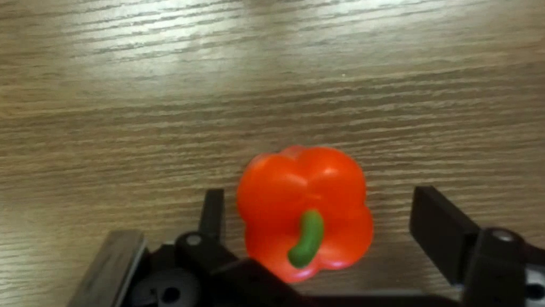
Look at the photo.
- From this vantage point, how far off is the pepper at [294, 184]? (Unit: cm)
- Around 14 centimetres.
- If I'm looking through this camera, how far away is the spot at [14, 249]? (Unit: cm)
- Around 19 centimetres.
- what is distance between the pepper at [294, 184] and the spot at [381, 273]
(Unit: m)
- Around 0.09 metres.
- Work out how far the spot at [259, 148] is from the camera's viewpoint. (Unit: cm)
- Around 19 centimetres.
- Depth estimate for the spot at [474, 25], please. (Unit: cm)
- Around 19 centimetres.
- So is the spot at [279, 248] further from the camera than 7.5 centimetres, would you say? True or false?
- True.
